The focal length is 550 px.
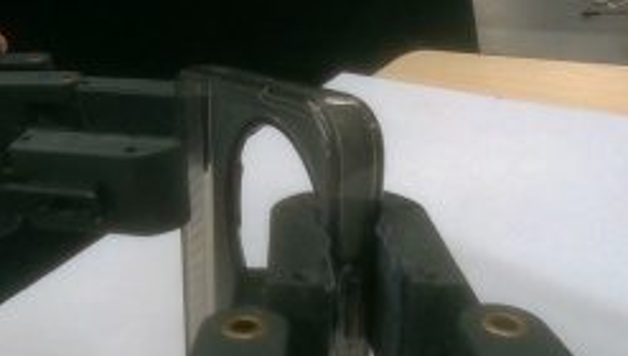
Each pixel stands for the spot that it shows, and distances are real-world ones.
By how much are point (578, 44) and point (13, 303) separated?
1.92m

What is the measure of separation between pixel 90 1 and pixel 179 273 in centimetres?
77.9

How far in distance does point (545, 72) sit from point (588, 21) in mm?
1748

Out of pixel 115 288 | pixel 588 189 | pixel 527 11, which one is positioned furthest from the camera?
pixel 527 11

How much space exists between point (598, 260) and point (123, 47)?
969mm

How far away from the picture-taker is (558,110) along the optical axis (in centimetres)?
40.1

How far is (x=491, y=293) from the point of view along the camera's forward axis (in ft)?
0.94

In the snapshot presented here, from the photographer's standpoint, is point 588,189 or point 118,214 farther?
point 588,189

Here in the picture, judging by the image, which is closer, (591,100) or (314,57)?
(591,100)

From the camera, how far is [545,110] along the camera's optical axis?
1.331 ft

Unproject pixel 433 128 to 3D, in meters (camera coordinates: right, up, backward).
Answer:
(0.093, 0.038, -0.438)

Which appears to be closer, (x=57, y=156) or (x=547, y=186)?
(x=57, y=156)

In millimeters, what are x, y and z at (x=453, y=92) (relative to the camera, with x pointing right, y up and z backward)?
(117, 71, -473)

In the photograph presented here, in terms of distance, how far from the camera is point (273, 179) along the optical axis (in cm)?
45.3

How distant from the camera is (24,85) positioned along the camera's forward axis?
0.16m

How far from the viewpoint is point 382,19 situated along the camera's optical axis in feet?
4.94

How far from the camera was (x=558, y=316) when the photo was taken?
261 millimetres

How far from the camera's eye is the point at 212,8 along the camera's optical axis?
119.6 cm

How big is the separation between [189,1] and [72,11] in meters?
0.26

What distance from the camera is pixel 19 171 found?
0.12 metres

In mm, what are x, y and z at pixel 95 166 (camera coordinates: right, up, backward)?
(-48, 2, -120)

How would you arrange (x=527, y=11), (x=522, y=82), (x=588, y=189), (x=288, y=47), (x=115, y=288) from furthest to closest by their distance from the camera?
1. (x=527, y=11)
2. (x=288, y=47)
3. (x=522, y=82)
4. (x=115, y=288)
5. (x=588, y=189)

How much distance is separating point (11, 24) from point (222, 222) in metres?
0.92
